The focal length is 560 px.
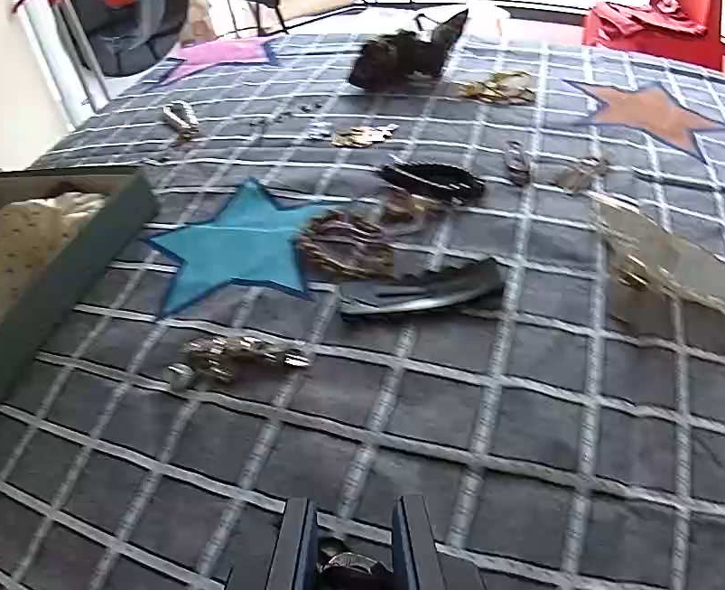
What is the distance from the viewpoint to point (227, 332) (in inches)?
10.73

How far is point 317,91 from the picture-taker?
482mm

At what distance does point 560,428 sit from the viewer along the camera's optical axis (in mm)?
208

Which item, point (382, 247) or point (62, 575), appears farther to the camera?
point (382, 247)

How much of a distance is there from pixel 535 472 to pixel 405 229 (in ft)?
0.527

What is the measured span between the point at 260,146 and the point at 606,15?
147.2 cm

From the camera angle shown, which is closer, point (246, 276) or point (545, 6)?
point (246, 276)

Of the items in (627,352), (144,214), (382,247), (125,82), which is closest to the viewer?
(627,352)

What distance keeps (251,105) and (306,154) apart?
129 mm

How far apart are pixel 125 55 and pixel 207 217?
1764 mm

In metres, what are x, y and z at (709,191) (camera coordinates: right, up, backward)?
(0.230, 0.077, -0.316)

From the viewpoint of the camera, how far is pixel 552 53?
0.507 metres

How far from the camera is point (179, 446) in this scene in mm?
225

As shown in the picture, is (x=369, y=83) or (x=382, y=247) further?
(x=369, y=83)

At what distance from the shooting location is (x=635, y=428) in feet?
0.668

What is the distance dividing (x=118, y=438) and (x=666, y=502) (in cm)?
23.7

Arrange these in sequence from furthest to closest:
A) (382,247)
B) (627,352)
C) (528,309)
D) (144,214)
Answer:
(144,214)
(382,247)
(528,309)
(627,352)

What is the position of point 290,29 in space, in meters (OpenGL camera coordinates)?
(-0.216, 0.835, -1.586)

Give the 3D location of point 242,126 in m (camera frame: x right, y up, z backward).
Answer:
(-0.100, 0.145, -0.450)

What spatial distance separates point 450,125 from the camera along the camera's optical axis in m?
0.402

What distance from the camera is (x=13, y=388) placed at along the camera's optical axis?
0.266 m

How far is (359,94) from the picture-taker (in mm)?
462

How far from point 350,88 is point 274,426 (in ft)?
1.132
